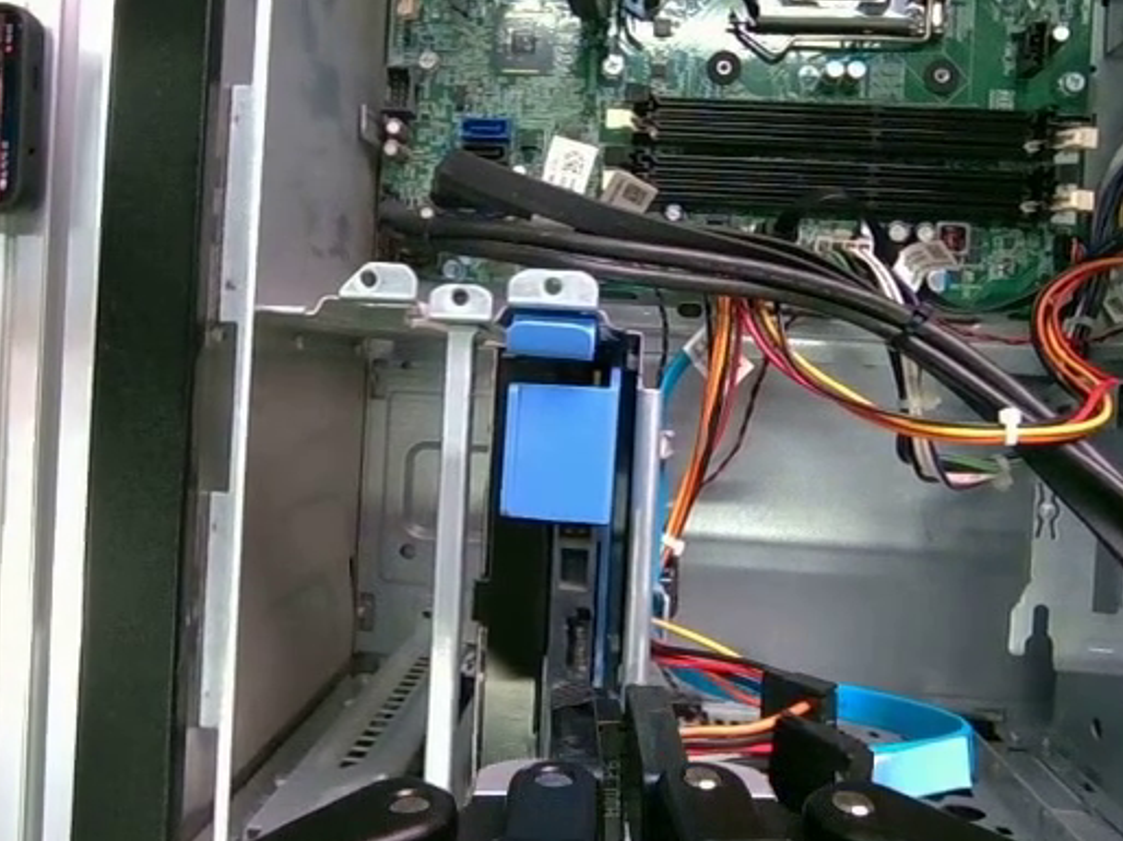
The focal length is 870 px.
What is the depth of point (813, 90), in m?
0.301
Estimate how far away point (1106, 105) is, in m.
0.303
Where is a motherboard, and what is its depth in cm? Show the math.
Position in the image: (800, 40)
Opposite edges: (389, 46), (1092, 78)
Size in the image = √((1092 − 389)² + (78 − 46)²) = 704 px
Real size ≈ 24.7 cm
Depth = focal length × real size ÷ size in the image = 870 × 24.7 ÷ 704 = 30.5 cm
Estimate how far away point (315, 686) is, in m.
0.265
